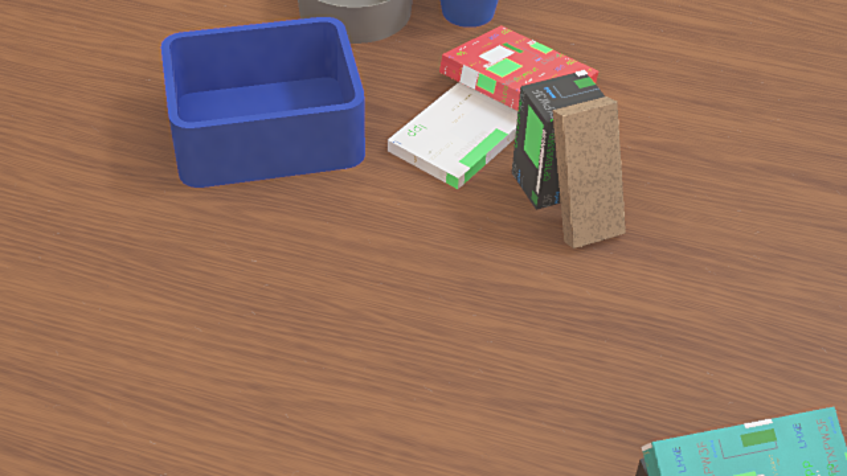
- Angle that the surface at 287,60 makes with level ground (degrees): 90
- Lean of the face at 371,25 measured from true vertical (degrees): 3
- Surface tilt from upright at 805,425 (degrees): 63
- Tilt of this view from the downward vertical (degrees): 44
